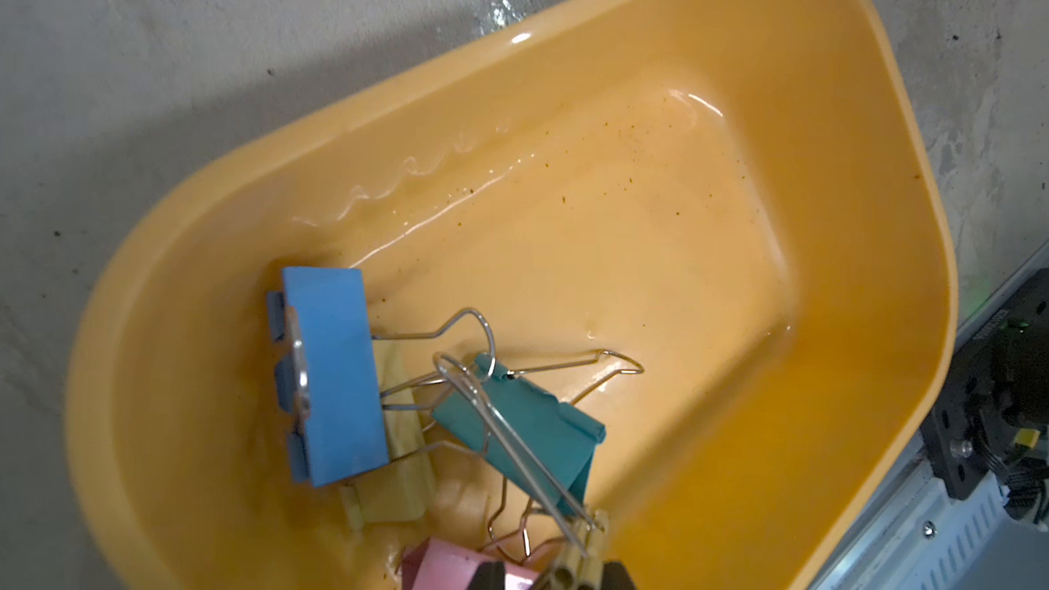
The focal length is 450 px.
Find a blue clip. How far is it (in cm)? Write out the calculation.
Position in the image: (325, 372)
Edge pixels: (276, 381), (375, 366)
Size in pixels = sqrt((375 - 276)^2 + (381 - 366)^2) = 100 px
True size: about 2.4 cm
Distance from the camera = focal length * true size / size in pixels = 450 * 2.4 / 100 = 10.8 cm
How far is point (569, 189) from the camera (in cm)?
17.0
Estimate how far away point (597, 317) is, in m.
0.175
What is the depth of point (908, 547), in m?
0.261
